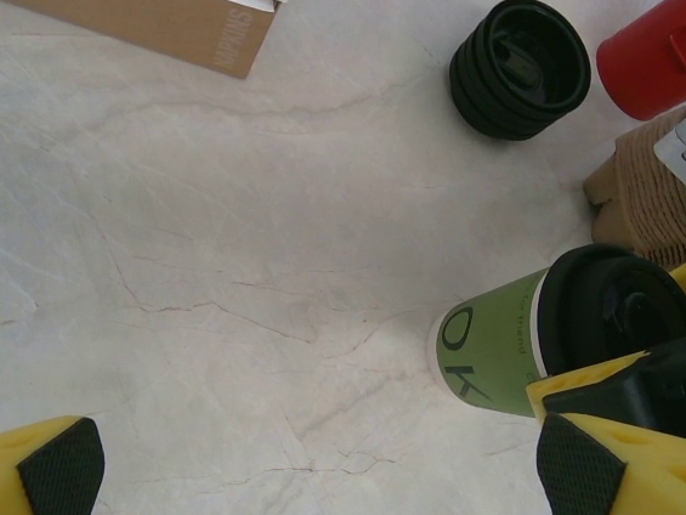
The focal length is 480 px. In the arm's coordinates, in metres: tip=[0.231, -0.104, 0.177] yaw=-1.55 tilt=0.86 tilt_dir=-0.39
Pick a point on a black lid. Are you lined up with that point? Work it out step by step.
Black lid: at (614, 313)
Spot straight below the gripper: (181, 425)
Gap right in the image ≈ 0.153 m
Gap up in the image ≈ 0.043 m
Image right, in the arm's axes = (cos(yaw), sin(yaw)) = (cos(-1.55), sin(-1.55)) = (0.021, -1.000)
Image up, in the arm's axes = (-sin(yaw), cos(yaw)) = (1.000, 0.021)
Move = gap right × image right + gap up × image up = 0.153 × (0.021, -1.000) + 0.043 × (1.000, 0.021) = (0.046, -0.152) m
New position = tip + move = (0.231, -0.104) + (0.046, -0.152) = (0.277, -0.256) m
Distance to move = √(0.046² + (-0.152)²) = 0.159 m
Lined up (within 0.02 m)? 0.159 ≥ 0.02, so no
